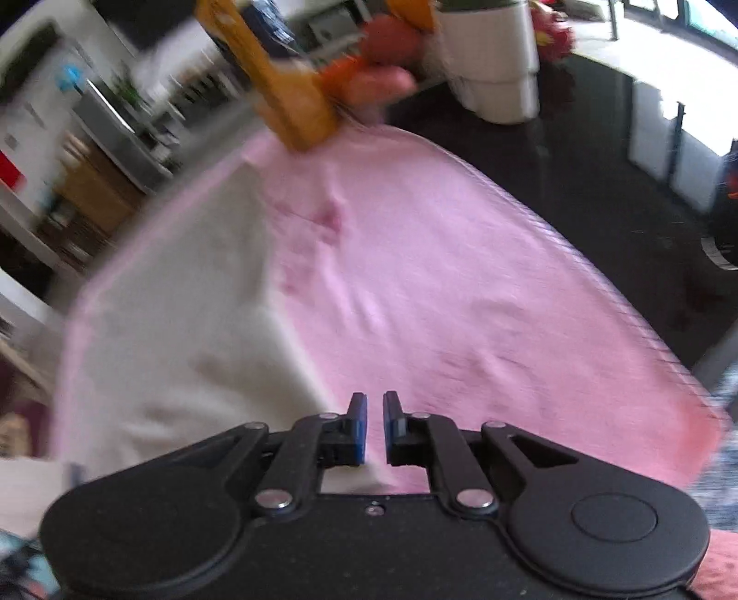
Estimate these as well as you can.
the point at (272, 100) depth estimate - 332 mm.
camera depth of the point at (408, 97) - 321 mm.
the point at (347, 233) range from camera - 271 mm.
